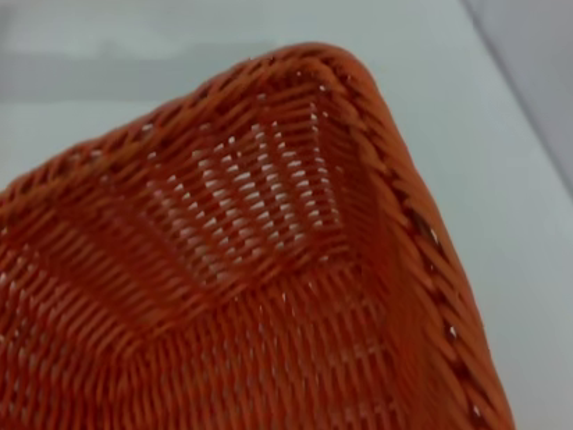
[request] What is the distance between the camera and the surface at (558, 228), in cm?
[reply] 46.9 cm
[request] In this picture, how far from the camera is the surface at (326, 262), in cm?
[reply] 40.1 cm
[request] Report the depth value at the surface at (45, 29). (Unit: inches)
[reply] 23.9 in
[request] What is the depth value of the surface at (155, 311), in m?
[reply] 0.404 m
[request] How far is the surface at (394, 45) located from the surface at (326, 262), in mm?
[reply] 261 mm
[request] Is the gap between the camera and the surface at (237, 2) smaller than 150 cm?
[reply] yes
